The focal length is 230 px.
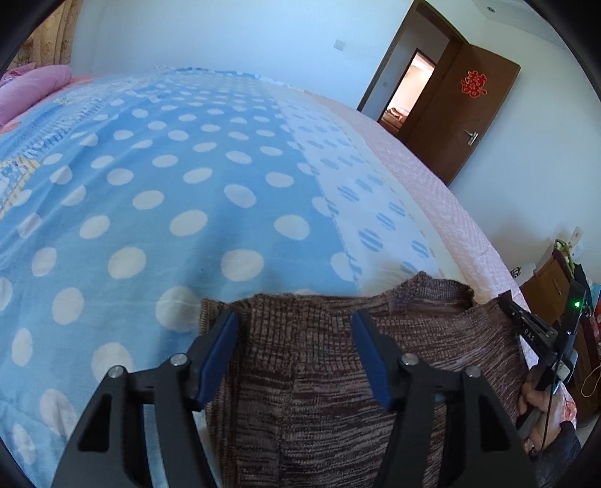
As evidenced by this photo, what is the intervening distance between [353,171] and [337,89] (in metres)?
1.917

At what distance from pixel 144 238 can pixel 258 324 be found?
11.0 centimetres

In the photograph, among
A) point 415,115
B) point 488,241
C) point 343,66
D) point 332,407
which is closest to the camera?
point 332,407

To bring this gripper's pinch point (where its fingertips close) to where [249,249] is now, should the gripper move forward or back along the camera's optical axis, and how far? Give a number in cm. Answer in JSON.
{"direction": "forward", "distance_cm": 4.3}

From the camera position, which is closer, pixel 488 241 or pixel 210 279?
pixel 210 279

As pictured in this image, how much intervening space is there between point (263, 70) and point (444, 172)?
6.348 ft

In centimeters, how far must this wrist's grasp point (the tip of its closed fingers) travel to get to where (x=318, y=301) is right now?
2.6

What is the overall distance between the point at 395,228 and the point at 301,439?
0.841 feet

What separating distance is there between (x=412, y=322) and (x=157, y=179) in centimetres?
27.0

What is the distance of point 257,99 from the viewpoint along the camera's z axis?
0.486 meters

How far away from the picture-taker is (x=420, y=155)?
2102 mm

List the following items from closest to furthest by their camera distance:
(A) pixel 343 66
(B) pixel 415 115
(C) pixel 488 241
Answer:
(C) pixel 488 241 → (A) pixel 343 66 → (B) pixel 415 115

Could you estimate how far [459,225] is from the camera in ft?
1.402

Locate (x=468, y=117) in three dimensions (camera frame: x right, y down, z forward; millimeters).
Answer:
(1702, -1358, 1449)

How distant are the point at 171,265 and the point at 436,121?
2.760 meters

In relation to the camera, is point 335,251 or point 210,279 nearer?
point 210,279

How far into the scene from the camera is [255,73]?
1.405 metres

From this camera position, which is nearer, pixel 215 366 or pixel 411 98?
pixel 215 366

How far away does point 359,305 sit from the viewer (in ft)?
0.541

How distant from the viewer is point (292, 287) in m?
0.165

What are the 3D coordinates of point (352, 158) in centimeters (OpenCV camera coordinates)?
(10.9, -18.2, 39.3)

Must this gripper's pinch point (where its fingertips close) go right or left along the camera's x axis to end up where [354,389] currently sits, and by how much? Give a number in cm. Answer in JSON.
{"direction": "right", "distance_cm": 3.6}

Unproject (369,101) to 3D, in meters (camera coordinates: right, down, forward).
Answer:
(1.300, -2.691, 3.189)

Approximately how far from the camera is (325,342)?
132mm

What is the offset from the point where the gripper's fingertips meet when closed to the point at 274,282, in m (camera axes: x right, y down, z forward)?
(-0.014, -0.016, 0.033)

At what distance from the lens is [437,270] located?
0.839 ft

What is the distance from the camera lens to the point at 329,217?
0.762 feet
